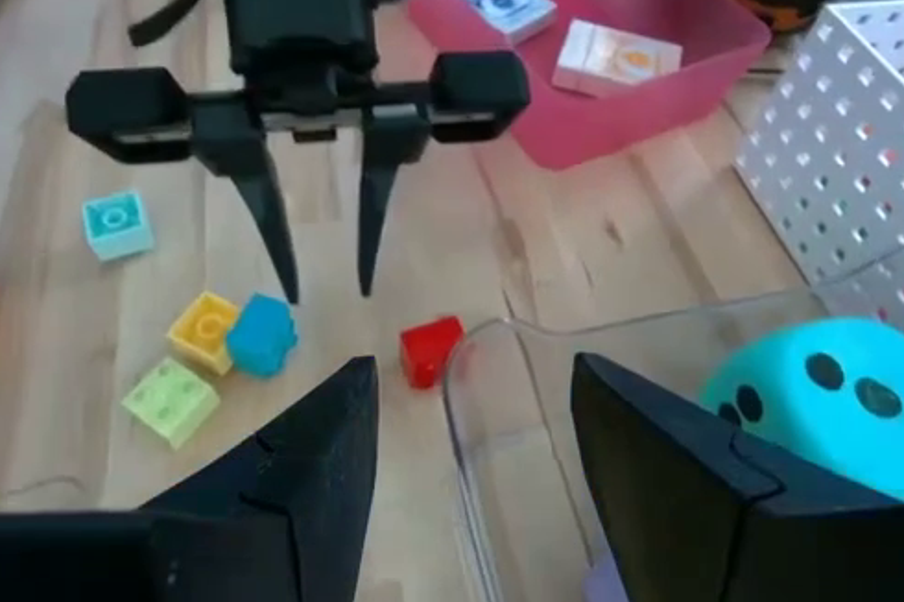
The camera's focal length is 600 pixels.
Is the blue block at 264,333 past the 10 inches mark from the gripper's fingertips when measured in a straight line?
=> No
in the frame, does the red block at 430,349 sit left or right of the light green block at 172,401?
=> Right
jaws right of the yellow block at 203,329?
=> Yes
